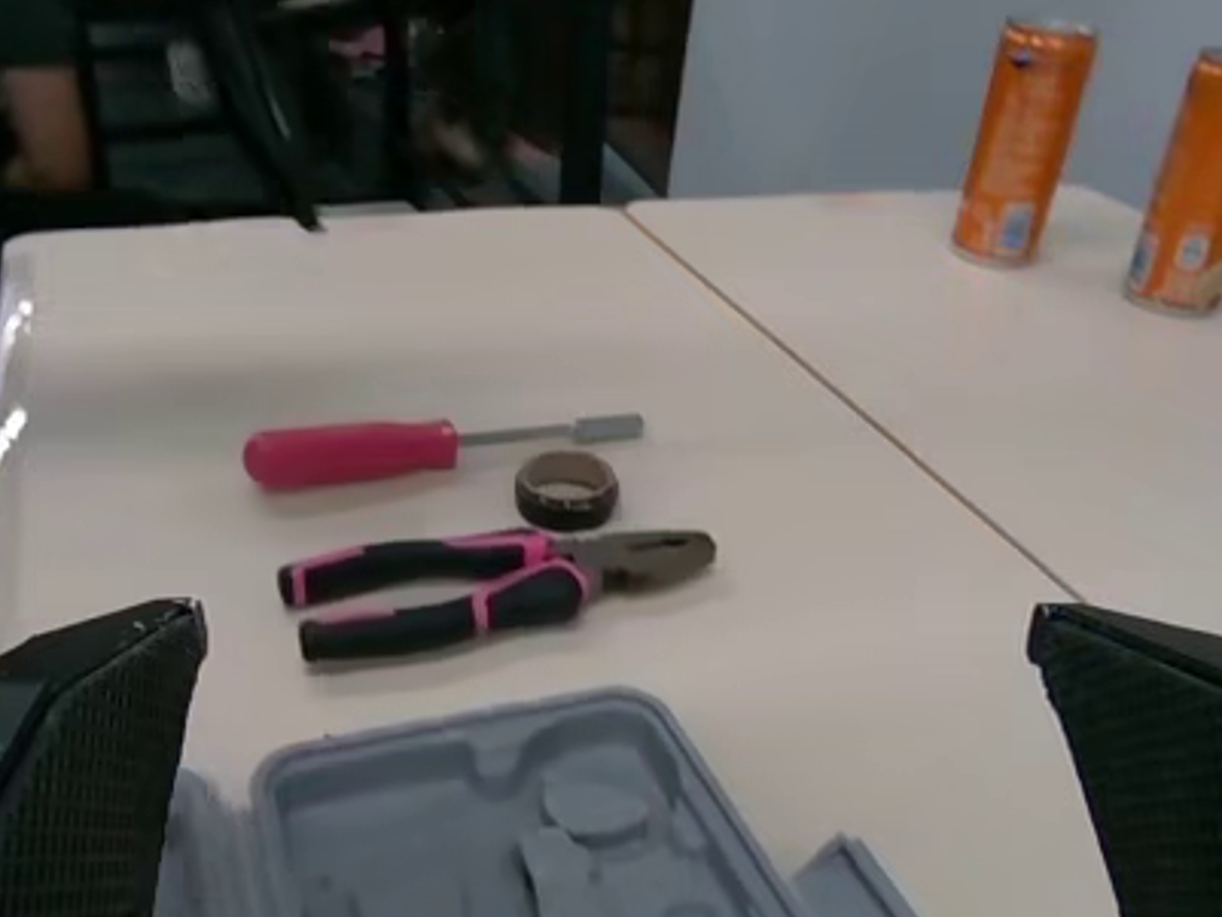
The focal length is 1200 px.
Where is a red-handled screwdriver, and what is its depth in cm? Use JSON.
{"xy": [330, 452], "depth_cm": 46.3}
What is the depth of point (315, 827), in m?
0.31
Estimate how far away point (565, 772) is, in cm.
33.1
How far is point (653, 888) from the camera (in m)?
0.29
